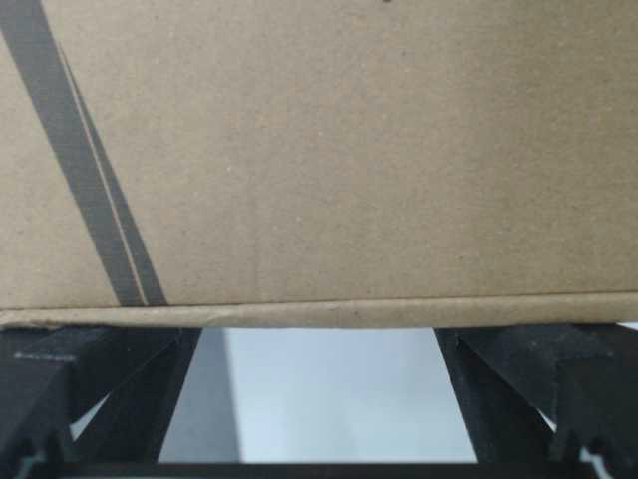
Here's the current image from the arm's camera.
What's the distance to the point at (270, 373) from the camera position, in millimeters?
321
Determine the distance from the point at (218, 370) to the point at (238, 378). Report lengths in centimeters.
1.1
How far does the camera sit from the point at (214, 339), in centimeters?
31.5
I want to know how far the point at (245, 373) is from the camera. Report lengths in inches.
12.6
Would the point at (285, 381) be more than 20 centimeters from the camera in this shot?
Yep.
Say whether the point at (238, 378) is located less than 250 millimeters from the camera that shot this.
Nope.
